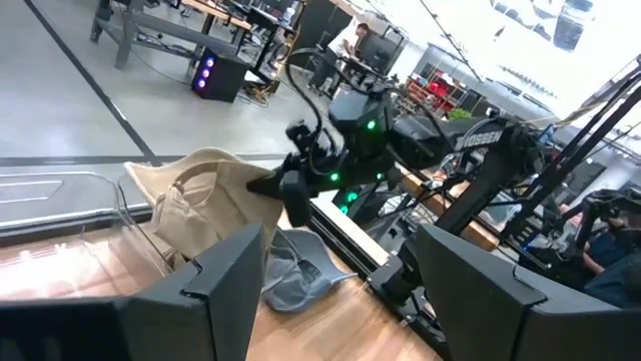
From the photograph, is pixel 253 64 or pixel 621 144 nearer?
pixel 621 144

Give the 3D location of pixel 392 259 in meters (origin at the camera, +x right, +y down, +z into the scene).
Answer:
(0.172, 0.190, 0.807)

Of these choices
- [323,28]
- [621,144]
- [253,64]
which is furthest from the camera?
[323,28]

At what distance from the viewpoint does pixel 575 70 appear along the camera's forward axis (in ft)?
13.459

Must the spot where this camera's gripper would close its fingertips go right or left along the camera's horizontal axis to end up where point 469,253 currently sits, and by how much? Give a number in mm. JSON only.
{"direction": "right", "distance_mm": 27}

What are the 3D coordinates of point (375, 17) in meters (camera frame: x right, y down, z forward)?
(0.778, -2.464, 4.809)

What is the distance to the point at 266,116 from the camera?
163.36 inches

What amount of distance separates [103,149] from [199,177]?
1.999 metres

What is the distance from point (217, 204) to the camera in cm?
47.7

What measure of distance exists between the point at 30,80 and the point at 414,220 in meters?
3.059

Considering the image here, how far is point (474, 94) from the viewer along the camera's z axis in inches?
186.03

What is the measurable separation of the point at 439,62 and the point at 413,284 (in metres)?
4.840

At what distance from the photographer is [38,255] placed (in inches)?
16.62

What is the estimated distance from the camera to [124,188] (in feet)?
1.701

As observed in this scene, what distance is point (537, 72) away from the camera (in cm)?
434.3

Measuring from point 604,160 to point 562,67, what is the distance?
1.466 meters

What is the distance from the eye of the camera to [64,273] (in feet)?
1.378

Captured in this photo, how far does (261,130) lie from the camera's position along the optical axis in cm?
368.0

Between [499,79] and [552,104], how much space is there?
0.762 meters

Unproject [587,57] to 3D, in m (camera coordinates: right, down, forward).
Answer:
(3.288, -1.556, 3.985)

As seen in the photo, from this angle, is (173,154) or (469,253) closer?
(469,253)

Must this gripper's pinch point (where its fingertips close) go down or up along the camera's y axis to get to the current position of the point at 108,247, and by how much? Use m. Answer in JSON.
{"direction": "down", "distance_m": 0.078}

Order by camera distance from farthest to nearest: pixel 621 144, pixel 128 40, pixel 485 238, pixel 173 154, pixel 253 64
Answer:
pixel 253 64
pixel 621 144
pixel 128 40
pixel 173 154
pixel 485 238

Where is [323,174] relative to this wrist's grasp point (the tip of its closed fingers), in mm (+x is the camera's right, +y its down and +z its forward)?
(-10, -30, 334)

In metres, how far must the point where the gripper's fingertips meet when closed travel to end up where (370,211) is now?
2.217

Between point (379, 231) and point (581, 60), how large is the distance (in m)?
3.705
